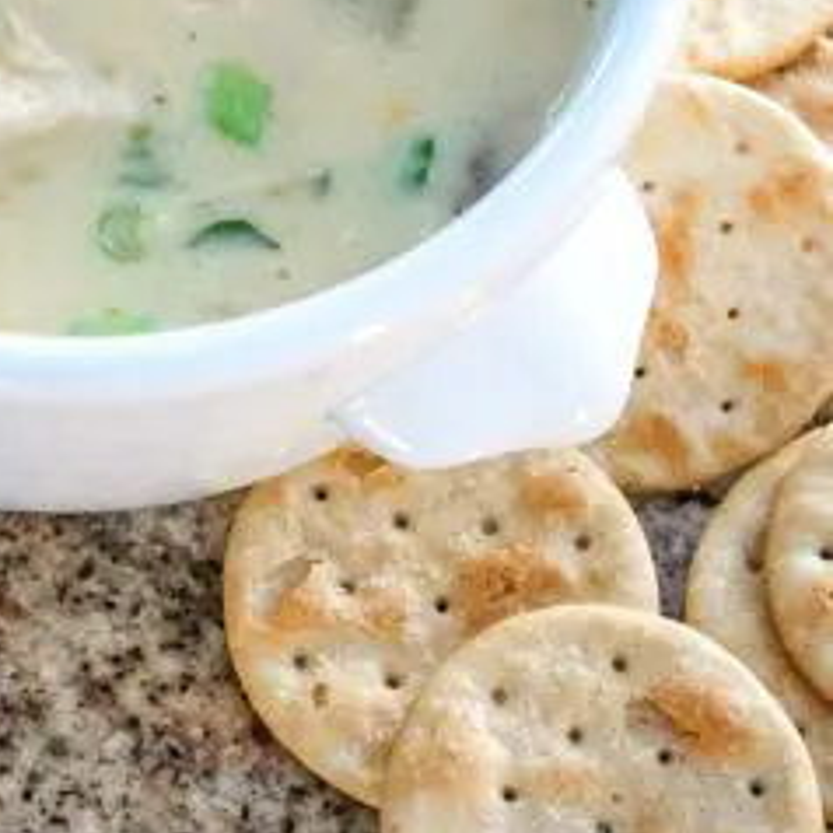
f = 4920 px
What is the distance between the camera and the shredded chicken piece @ 33,96?
[1] 34.3 centimeters [2] 55.3 centimeters
[2]
Tell me the distance between the shredded chicken piece @ 33,96 and the bowl handle @ 526,355.
[1] 4.1 centimeters [2] 2.7 centimeters [3] 1.7 centimeters [4] 6.3 centimeters
[4]
Need to know how long the bowl handle @ 526,355 is before moving on.
[1] 5.5 centimeters [2] 3.8 centimeters
[2]
Measure longest side of the round cracker @ 404,586.
[1] 7.9 centimeters [2] 12.6 centimeters [3] 3.1 centimeters [4] 5.0 centimeters
[4]
